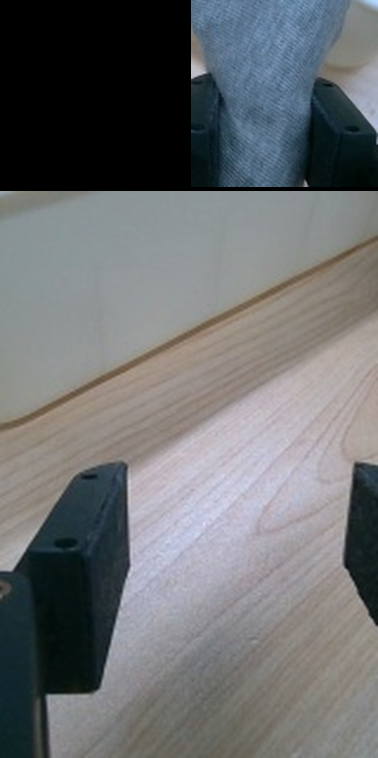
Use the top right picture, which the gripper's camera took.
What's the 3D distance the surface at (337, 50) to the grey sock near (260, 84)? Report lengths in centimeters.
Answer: 10.7
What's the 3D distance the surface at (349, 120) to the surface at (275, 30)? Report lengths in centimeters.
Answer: 2.6
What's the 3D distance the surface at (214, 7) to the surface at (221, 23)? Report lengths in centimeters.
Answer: 0.4
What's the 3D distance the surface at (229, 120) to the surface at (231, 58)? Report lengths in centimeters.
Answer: 1.6
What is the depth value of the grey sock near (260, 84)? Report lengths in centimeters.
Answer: 8.5
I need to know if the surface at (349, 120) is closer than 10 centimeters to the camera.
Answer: Yep.
